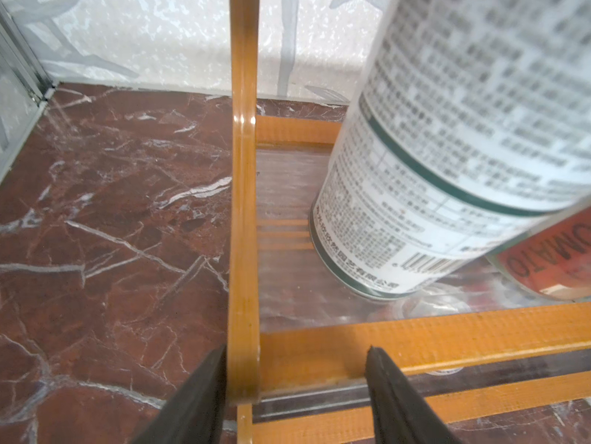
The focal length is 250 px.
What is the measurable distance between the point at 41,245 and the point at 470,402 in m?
0.438

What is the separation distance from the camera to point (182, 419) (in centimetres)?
6.3

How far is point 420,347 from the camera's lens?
0.107m

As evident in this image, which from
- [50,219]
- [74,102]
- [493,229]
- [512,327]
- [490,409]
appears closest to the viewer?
[493,229]

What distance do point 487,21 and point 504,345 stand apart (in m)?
0.129

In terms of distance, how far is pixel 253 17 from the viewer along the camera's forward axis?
0.094 metres

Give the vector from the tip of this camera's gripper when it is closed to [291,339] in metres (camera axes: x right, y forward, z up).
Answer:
(-0.002, 0.005, 0.006)

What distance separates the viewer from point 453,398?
0.225 meters

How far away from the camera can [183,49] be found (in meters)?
0.388

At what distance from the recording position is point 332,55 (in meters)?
0.428

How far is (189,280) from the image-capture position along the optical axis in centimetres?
25.9

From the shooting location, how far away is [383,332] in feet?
0.355

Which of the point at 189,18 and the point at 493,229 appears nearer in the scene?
the point at 493,229

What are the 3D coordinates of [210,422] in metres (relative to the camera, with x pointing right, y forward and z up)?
(-0.027, 0.080, -0.060)

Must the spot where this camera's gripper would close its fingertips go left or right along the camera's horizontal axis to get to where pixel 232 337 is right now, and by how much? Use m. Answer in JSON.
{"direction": "left", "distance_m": 0.021}

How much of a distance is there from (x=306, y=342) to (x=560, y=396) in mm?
314

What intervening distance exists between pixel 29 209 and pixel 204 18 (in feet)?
1.053

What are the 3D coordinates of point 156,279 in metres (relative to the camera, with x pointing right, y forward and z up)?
(-0.143, 0.254, -0.055)

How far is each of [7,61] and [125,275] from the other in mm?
358

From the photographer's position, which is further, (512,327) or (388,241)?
(512,327)

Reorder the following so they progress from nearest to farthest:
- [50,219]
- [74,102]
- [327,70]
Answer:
1. [50,219]
2. [74,102]
3. [327,70]

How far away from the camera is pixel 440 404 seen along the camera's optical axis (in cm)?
22.1

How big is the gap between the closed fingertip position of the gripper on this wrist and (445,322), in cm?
7.3

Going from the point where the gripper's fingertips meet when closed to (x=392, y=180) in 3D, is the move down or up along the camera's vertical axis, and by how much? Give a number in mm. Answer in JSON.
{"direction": "up", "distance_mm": 61}

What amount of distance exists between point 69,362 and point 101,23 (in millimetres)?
406

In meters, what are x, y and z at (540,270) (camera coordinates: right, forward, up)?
(0.126, 0.127, -0.023)

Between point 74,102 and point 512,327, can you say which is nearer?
point 512,327
